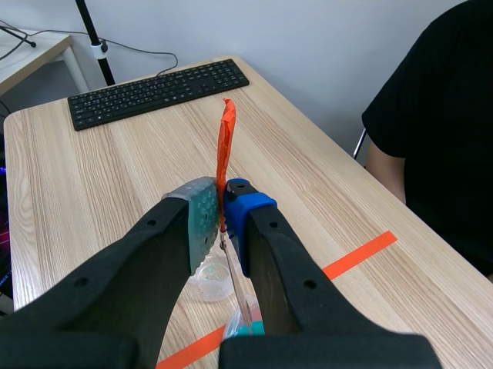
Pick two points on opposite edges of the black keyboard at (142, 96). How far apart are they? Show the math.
Actual size ≈ 41.6 cm
Edges: (71, 114), (241, 72)
Size in pixels = sqrt((241 - 71)^2 + (114 - 72)^2) = 175 px
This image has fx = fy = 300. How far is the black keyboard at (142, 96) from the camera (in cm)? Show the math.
Distance from the camera = focal length * actual size / size in pixels = 300 * 41.6 / 175 = 71.3 cm
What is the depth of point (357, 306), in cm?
41.3
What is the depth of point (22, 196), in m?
0.54
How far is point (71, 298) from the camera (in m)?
0.06
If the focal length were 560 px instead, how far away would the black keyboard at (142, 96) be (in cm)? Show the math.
Distance from the camera = focal length * actual size / size in pixels = 560 * 41.6 / 175 = 133.1 cm
